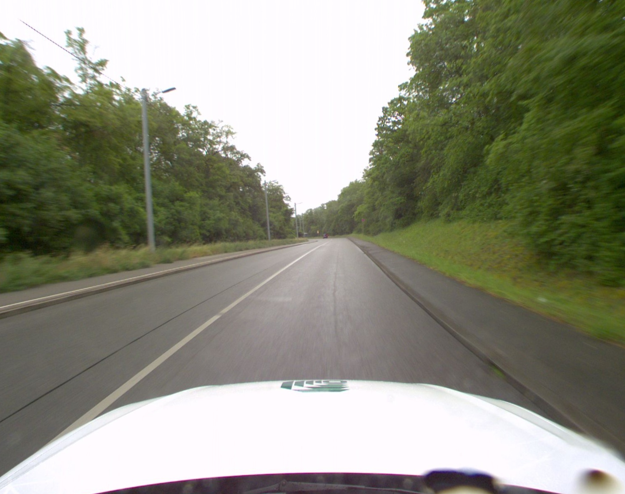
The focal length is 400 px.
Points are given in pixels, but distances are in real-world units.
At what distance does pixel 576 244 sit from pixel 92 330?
9582mm

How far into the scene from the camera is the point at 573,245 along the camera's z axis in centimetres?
1017

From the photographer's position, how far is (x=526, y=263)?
1155 centimetres

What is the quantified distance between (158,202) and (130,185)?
124 inches

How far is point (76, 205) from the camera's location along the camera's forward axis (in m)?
19.0

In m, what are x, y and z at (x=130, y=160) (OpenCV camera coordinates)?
(-13.31, -6.26, 29.06)

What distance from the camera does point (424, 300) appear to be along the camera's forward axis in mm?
7849

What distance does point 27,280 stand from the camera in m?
10.9

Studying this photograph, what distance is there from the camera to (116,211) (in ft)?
71.2

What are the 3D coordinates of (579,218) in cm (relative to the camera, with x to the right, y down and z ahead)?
(577, -63, 880)

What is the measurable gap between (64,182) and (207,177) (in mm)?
37067

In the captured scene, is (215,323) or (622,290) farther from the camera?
(622,290)

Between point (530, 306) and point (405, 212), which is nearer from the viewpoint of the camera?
point (530, 306)

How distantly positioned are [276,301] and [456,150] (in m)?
18.7

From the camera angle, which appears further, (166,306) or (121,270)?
(121,270)

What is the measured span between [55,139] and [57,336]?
19.6 m

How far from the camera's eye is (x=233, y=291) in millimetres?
10007

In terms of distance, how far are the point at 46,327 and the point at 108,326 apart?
1.02 m

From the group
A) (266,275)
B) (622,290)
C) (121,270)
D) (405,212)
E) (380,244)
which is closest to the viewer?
(622,290)

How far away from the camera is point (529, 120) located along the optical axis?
41.4ft

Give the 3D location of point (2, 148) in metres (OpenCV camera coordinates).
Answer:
(-11.15, -3.50, 14.26)

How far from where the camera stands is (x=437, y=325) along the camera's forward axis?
6.22 metres

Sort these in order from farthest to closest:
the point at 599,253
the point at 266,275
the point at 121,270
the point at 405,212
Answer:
the point at 405,212 → the point at 121,270 → the point at 266,275 → the point at 599,253
